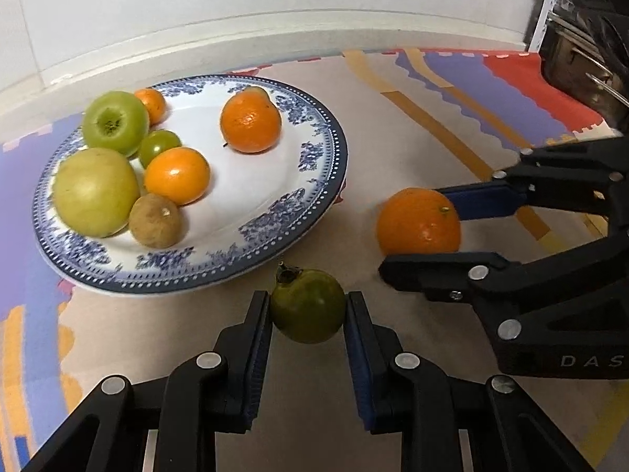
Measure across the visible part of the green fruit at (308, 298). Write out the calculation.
True size ≈ 2.8 cm
Edges: (299, 342), (315, 269)
Apparent size = √((315 - 299)² + (342 - 269)²) = 75 px
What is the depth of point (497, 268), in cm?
9.4
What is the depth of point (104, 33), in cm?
21.2
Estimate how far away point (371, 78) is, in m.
0.30
